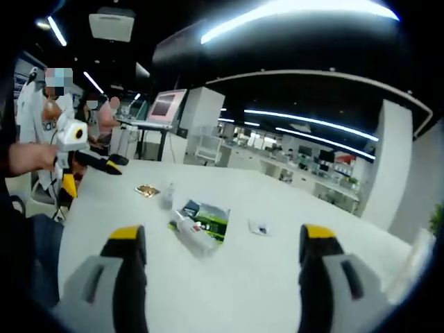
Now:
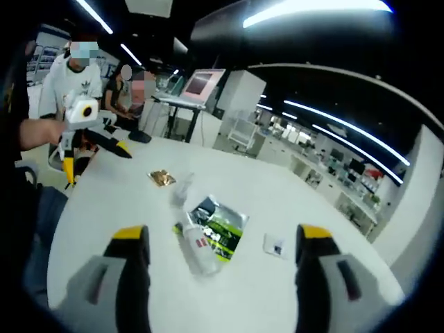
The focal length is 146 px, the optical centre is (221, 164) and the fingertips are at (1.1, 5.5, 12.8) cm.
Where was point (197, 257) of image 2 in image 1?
[195, 241]
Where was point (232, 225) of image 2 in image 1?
[217, 217]
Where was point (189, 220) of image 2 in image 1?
[180, 215]
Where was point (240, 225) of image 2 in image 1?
[224, 216]
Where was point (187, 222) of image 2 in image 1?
[178, 217]
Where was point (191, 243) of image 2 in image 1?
[186, 231]
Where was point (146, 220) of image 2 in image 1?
[142, 223]
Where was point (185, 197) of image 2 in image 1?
[172, 200]
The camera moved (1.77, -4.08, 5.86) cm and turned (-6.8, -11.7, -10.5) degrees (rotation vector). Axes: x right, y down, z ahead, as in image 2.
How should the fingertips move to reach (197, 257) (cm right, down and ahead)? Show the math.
Same point in image 1: (195, 241)
Lens distortion: too large to triangulate
Estimated depth ≈ 17.8 cm
Right of the camera ≈ -3.5 cm
Down from the camera ≈ 13.6 cm
Offset = (right, down, depth) − fingertips = (-3.5, 13.6, 17.8) − (1.1, 5.5, 12.8) = (-4.6, 8.1, 5.0) cm
Is that point where the fingertips would close? no
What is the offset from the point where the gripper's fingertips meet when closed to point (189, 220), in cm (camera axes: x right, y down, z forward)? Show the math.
Same point in image 1: (180, 215)
Lens distortion: small
With the camera's turn undone = (180, 215) rotated by (6.8, 11.7, 10.5) degrees = (205, 190)
Disparity in y = 190 − 220 = -30 px
Pixels from centre = 190 − 164 = 26 px
Depth = (focal length × move down − pixels from centre × move ahead) / disparity = (146 × (-4.08) − 26 × 5.86) / (-30) = (-595.68 − 152.36) / (-30) = -748.04 / (-30) = 24.9 cm
Right of the camera ≈ -5.8 cm
Down from the camera ≈ 10.3 cm
Offset = (right, down, depth) − fingertips = (-5.8, 10.3, 24.9) − (1.1, 5.5, 12.8) = (-6.9, 4.8, 12.1) cm
Is that point where the fingertips would close? no
